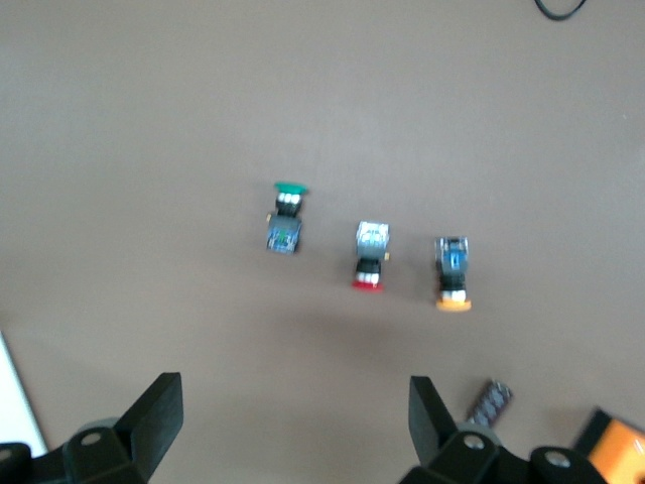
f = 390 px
Looking at this photo, what's the depth of the green button at (287,216)?
a) 452 mm
b) 225 mm
=> a
Looking at this photo, what's the depth of the orange box at (615,455)?
a) 1752 mm
b) 857 mm
c) 419 mm
d) 3580 mm
=> c
Looking at this photo, what's the depth of point (627,195)?
a) 438 mm
b) 219 mm
=> a
Looking at this photo, what's the depth of point (129,342)?
a) 505 mm
b) 293 mm
=> a
